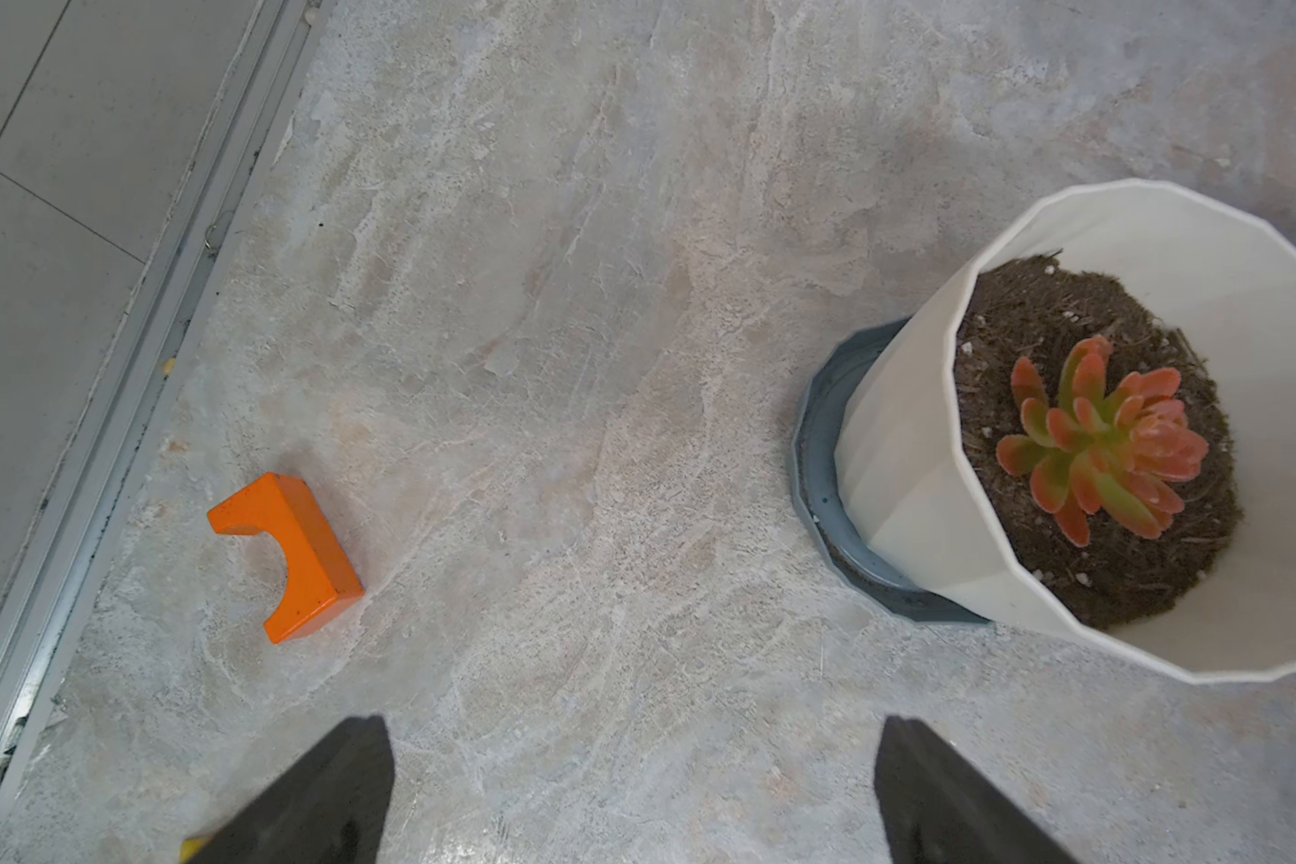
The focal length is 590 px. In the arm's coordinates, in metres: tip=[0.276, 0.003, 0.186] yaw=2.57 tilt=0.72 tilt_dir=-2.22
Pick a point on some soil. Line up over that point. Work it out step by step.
Soil: pixel (1039, 304)
Where the gripper would land: (610, 626)
Offset right in the image ≈ 0.157 m
Offset up in the image ≈ 0.113 m
Image right, in the arm's axes = (cos(yaw), sin(yaw)) = (cos(2.57), sin(2.57)) = (-0.841, 0.541)
Image up, in the arm's axes = (-sin(yaw), cos(yaw)) = (-0.541, -0.841)
Move = offset right * image right + offset up * image up = 0.157 * (-0.841, 0.541) + 0.113 * (-0.541, -0.841) = (-0.193, -0.010) m
Target = tip + move = (0.276, 0.003) + (-0.193, -0.010) = (0.083, -0.007) m
Distance to move = sqrt((-0.193)^2 + (-0.010)^2) = 0.193 m
Lined up to begin with (within 0.02 m)? 0.193 >= 0.02, so no
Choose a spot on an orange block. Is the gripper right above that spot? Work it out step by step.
Orange block: pixel (272, 507)
Where the gripper would land: (610, 626)
Offset right in the image ≈ -0.143 m
Offset up in the image ≈ 0.048 m
Image right, in the arm's axes = (cos(yaw), sin(yaw)) = (cos(2.57), sin(2.57)) = (-0.841, 0.541)
Image up, in the arm's axes = (-sin(yaw), cos(yaw)) = (-0.541, -0.841)
Move = offset right * image right + offset up * image up = -0.143 * (-0.841, 0.541) + 0.048 * (-0.541, -0.841) = (0.094, -0.118) m
Target = tip + move = (0.276, 0.003) + (0.094, -0.118) = (0.370, -0.115) m
Distance to move = sqrt(0.094^2 + (-0.118)^2) = 0.151 m
Lined up (within 0.02 m)? 0.151 >= 0.02, so no
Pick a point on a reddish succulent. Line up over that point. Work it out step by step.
Reddish succulent: pixel (1103, 448)
Where the gripper would land: (610, 626)
Offset right in the image ≈ 0.160 m
Offset up in the image ≈ 0.060 m
Image right, in the arm's axes = (cos(yaw), sin(yaw)) = (cos(2.57), sin(2.57)) = (-0.841, 0.541)
Image up, in the arm's axes = (-sin(yaw), cos(yaw)) = (-0.541, -0.841)
Move = offset right * image right + offset up * image up = 0.160 * (-0.841, 0.541) + 0.060 * (-0.541, -0.841) = (-0.167, 0.036) m
Target = tip + move = (0.276, 0.003) + (-0.167, 0.036) = (0.109, 0.039) m
Distance to move = sqrt((-0.167)^2 + 0.036^2) = 0.171 m
Lined up to begin with (within 0.02 m)? 0.171 >= 0.02, so no
